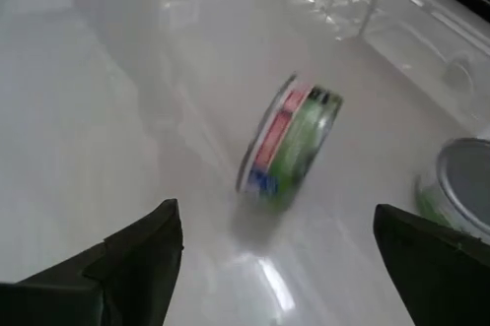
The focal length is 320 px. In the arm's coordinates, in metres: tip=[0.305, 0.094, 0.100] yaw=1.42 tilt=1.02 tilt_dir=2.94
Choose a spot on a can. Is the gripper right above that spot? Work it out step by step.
Can: pixel (300, 115)
Spot straight below the gripper: (255, 298)
Gap right in the picture ≈ 0.013 m
Gap up in the picture ≈ 0.059 m
Picture right, in the arm's axes = (cos(yaw), sin(yaw)) = (cos(1.42), sin(1.42)) = (0.150, 0.989)
Picture up, in the arm's axes = (-sin(yaw), cos(yaw)) = (-0.989, 0.150)
Move = gap right × picture right + gap up × picture up = 0.013 × (0.150, 0.989) + 0.059 × (-0.989, 0.150) = (-0.056, 0.022) m
Goal = tip + move = (0.305, 0.094) + (-0.056, 0.022) = (0.249, 0.116) m
Length of the move = √((-0.056)² + 0.022²) = 0.060 m
Lined up (within 0.02 m)? 0.060 ≥ 0.02, so no
